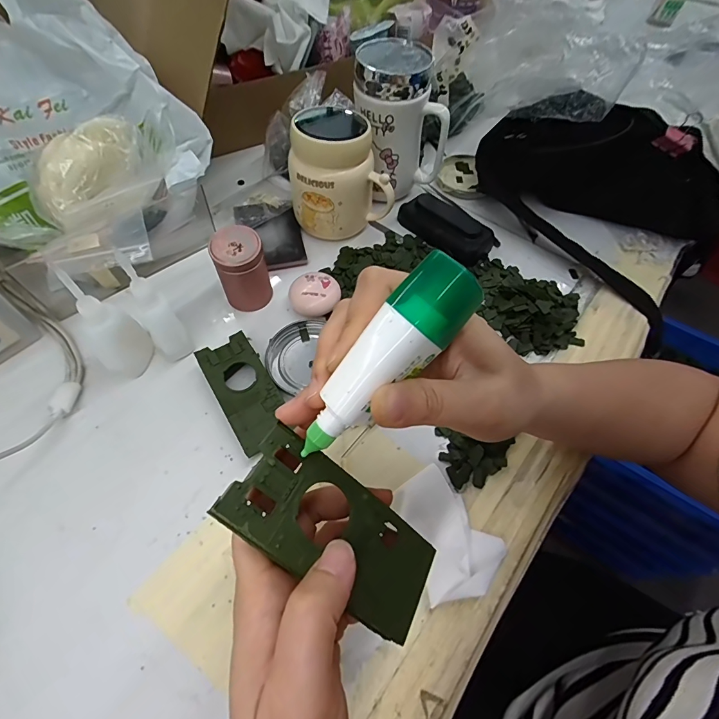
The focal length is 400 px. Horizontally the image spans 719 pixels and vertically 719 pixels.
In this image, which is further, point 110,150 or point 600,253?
point 600,253

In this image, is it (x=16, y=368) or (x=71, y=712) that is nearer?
(x=71, y=712)

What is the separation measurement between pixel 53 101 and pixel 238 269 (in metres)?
0.23

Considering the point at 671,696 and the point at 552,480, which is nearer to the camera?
the point at 671,696

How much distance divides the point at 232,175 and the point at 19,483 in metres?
0.39

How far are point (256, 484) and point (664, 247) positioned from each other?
0.51 metres

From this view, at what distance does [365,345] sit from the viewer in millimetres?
155

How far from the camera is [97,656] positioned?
25.0 centimetres

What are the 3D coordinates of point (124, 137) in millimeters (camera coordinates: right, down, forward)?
(-194, -184, 327)

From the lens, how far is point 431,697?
0.795ft

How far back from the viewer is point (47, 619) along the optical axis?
0.847 feet

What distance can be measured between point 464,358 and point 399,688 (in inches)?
8.41

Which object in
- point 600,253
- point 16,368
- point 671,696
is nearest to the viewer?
point 671,696

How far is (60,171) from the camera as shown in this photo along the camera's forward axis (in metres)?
0.31

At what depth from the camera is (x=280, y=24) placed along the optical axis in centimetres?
44.4

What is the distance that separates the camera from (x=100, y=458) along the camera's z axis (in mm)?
310

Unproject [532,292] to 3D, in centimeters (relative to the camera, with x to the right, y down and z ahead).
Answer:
(17.0, -6.6, 38.9)

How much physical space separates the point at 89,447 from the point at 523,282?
425 mm

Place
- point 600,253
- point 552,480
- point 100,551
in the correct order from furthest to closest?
point 600,253, point 552,480, point 100,551

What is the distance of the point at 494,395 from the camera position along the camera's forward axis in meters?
0.17

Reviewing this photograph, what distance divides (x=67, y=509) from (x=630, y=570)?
1.04 metres

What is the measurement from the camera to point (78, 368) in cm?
34.6

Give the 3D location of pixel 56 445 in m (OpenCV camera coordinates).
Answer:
(-0.239, 0.068, 0.313)
